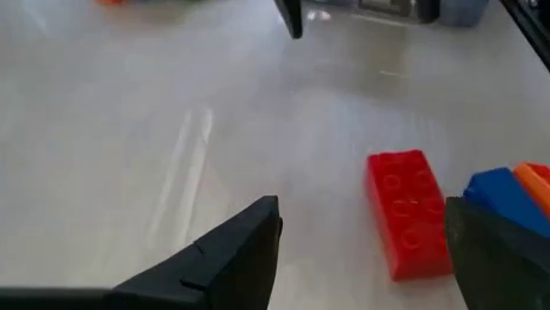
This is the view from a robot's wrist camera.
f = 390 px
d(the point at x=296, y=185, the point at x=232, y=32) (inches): 6.9
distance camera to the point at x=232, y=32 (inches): 13.1
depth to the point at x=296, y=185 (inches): 8.5
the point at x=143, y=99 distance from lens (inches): 10.9
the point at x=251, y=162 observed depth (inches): 9.1
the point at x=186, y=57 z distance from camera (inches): 12.2
